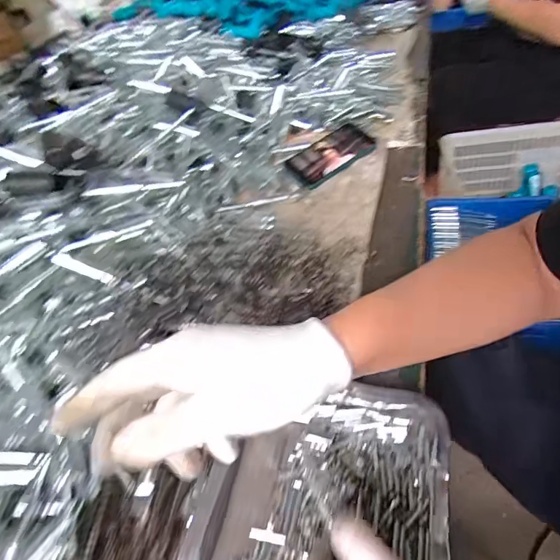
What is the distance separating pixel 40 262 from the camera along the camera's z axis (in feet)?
1.708

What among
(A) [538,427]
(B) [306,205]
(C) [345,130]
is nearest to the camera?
(A) [538,427]

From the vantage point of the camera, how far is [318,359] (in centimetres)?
24.4

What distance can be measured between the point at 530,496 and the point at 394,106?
0.696 meters

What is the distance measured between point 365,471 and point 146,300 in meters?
0.306

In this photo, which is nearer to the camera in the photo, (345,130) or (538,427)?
(538,427)

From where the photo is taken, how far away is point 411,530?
0.308 meters

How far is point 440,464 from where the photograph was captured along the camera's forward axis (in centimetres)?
32.8

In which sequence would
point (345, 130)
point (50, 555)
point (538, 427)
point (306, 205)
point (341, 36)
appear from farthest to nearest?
point (341, 36), point (345, 130), point (306, 205), point (538, 427), point (50, 555)

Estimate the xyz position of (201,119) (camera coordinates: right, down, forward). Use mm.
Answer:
(-134, -280, 712)

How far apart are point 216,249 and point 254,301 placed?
110 millimetres

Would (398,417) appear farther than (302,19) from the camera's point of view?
No

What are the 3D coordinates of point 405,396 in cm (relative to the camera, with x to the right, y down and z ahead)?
(11.2, 10.2, 36.4)

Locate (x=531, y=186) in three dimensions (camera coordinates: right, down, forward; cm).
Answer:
(75.7, -28.2, 116.6)

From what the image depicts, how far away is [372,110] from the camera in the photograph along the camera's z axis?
30.18 inches

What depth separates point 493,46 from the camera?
3.547 ft

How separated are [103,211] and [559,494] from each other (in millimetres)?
655

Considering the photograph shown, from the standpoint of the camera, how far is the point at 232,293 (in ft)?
1.627

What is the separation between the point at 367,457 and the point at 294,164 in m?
0.484

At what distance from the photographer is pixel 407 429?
358 millimetres

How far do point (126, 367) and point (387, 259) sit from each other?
361 millimetres

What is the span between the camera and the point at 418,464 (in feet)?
1.102

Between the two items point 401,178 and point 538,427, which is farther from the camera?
point 401,178
